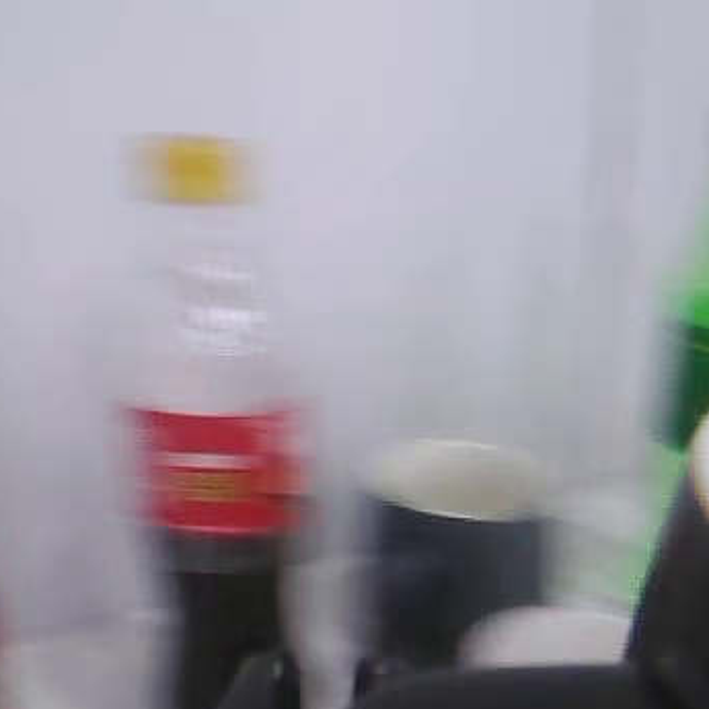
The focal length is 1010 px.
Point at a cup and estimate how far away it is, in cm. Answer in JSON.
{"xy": [457, 529], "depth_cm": 41.5}
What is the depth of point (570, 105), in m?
0.510
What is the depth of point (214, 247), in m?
0.315
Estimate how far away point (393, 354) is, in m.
0.521
